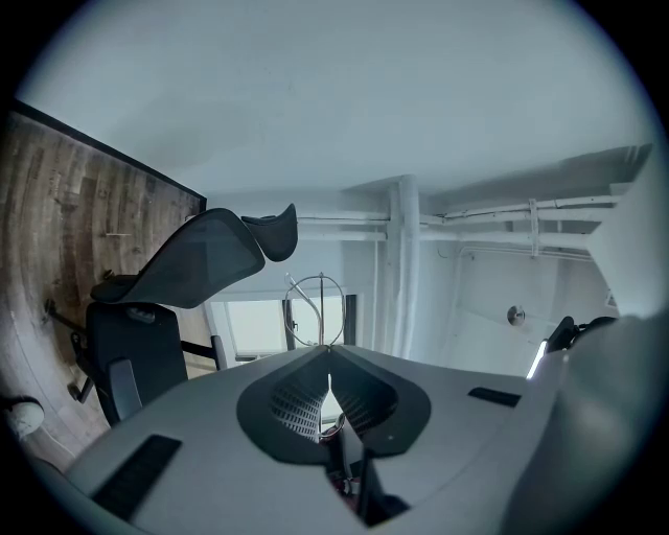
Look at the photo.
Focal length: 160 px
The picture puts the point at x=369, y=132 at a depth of 68 centimetres.
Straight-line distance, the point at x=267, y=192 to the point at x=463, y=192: 207 centimetres.
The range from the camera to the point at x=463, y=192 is 133 centimetres.
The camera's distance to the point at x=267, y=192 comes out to 144 centimetres.
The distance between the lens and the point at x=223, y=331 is 163 centimetres.
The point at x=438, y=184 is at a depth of 126 centimetres.
